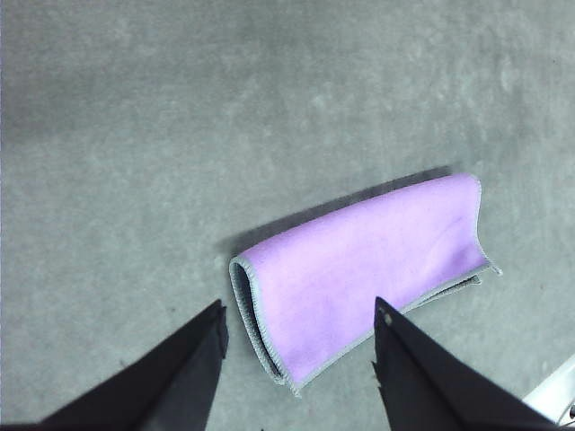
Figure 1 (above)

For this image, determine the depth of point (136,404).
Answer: Approximately 7.3 cm.
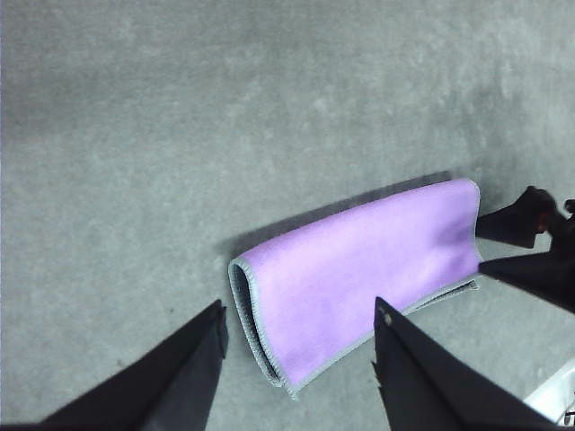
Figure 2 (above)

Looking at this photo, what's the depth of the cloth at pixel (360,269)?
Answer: Approximately 34.1 cm.
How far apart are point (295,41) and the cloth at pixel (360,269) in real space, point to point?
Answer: Approximately 18.8 cm.
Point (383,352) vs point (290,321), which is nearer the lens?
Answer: Point (383,352).
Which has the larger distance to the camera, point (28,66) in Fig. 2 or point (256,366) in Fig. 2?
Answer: Point (256,366) in Fig. 2.
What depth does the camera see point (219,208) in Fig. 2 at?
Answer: Approximately 28.6 cm.
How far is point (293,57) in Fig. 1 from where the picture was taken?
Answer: Approximately 31.1 cm.
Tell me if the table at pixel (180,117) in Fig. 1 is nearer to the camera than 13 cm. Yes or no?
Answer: No.
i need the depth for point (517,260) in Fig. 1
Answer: Approximately 48.9 cm.
